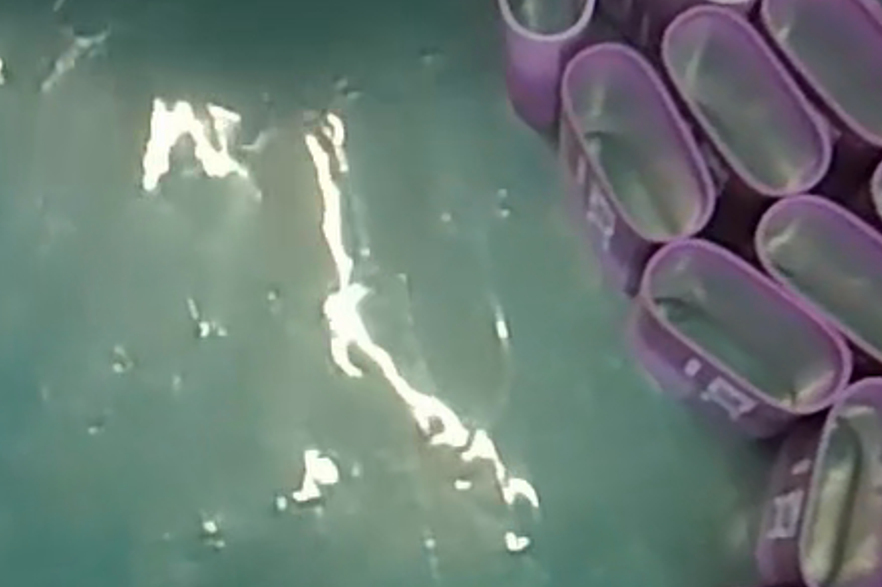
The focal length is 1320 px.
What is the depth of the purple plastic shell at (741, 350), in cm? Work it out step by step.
Opposite edges: (644, 268), (827, 406)
True size ≈ 3.9 cm
Apparent size = √((827 − 644)² + (406 − 268)²) = 229 px
Distance = focal length × true size / apparent size = 1320 × 3.9 / 229 = 22.5 cm
